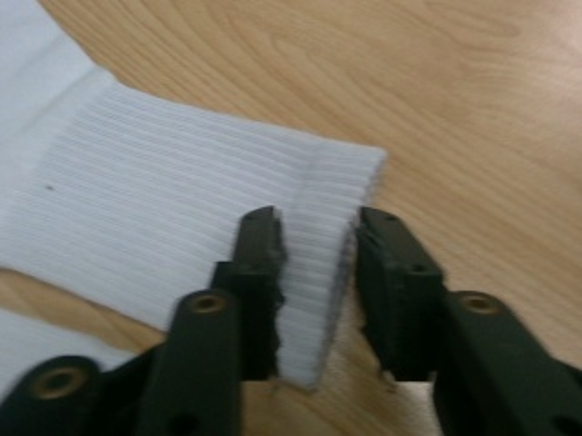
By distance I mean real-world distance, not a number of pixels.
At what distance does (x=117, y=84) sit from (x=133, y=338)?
93mm

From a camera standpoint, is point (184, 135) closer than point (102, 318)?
No

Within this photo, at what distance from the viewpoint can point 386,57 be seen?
14.5 cm

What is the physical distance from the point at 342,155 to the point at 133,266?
0.069 meters

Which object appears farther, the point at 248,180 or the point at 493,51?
the point at 493,51

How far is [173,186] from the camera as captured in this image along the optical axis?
4.98 inches

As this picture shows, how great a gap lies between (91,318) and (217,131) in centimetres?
7.0

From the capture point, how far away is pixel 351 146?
4.88 inches

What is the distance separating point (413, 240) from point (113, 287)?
8.5cm

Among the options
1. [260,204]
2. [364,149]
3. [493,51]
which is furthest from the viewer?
[493,51]

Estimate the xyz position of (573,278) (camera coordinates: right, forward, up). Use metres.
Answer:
(0.079, 0.111, -0.017)

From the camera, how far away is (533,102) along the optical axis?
13.5cm

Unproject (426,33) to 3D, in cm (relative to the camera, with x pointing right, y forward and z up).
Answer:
(5.1, 14.9, 6.9)

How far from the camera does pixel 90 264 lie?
11.7 cm

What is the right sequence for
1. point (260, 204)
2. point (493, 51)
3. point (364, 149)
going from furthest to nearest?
point (493, 51), point (364, 149), point (260, 204)

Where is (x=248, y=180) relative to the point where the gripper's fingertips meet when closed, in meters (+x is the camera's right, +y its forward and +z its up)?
(-0.020, 0.009, 0.018)

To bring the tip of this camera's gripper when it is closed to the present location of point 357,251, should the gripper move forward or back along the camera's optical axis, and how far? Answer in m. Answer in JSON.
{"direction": "back", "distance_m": 0.022}

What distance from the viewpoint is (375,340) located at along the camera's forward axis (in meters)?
0.086

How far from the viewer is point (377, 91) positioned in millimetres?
139

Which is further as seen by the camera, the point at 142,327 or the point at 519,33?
the point at 519,33

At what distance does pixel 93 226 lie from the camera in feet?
0.400

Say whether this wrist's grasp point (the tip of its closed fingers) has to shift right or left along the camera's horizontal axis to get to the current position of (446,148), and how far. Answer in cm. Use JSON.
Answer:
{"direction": "right", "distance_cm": 4.4}

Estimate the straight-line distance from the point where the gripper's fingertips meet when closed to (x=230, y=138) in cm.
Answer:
4.6

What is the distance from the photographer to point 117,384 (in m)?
0.060

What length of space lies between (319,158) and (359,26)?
2.97 inches

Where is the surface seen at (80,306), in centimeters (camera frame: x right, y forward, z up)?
(-6.1, 11.2, -2.5)

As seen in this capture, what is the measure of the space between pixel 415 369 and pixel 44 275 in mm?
107
